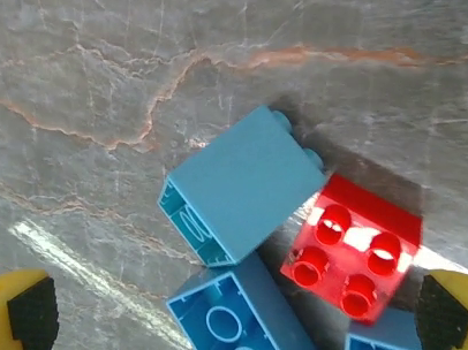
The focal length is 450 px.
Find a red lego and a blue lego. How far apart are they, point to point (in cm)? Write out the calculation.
Red lego: at (356, 245), depth ≈ 13.2 cm
Blue lego: at (250, 342), depth ≈ 15.1 cm
Difference across the image ≈ 4.9 cm
Depth difference = 15.1 − 13.2 = 1.9 cm
Total distance = √(difference across the image² + depth difference²) = √(4.9² + 1.9²) = 5.3 cm
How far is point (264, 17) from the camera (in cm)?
14.9
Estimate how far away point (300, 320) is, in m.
0.164
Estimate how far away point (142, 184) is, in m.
0.182
